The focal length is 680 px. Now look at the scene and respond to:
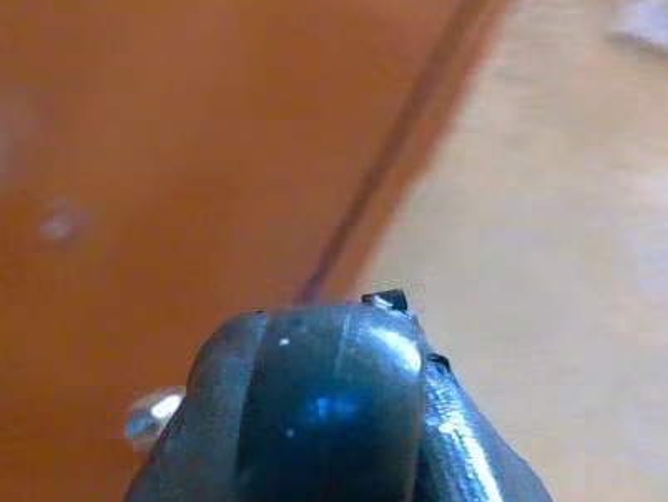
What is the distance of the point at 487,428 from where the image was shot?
0.070m

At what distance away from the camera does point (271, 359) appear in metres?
0.061

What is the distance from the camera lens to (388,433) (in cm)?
5.5

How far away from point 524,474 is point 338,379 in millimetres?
26

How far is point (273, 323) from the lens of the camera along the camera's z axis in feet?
0.216

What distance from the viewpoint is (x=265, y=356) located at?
0.062 m

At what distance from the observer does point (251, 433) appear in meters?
0.058

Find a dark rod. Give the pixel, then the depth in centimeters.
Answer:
(324, 457), 5.4 centimeters

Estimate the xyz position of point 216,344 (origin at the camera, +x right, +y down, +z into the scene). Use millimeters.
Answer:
(-13, 10, 73)

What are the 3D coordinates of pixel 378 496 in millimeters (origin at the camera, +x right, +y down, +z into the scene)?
(4, 20, 55)

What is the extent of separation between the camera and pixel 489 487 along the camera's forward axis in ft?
0.205

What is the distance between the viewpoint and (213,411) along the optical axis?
66 mm
